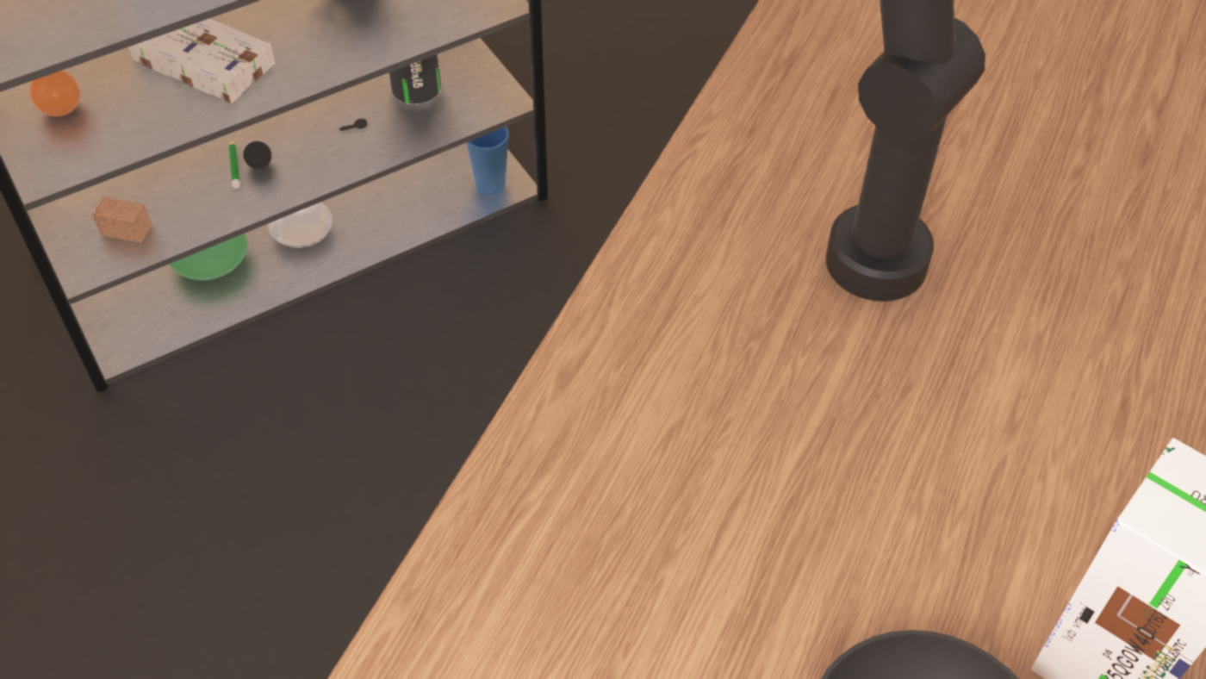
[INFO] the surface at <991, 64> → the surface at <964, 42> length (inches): 13.5
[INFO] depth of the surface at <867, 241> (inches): 41.9
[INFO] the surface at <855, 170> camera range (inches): 46.4
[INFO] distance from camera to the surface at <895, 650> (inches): 34.5
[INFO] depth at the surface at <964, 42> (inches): 37.0
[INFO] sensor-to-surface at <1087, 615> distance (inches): 32.4
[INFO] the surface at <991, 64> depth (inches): 49.7
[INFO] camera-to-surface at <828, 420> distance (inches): 40.1
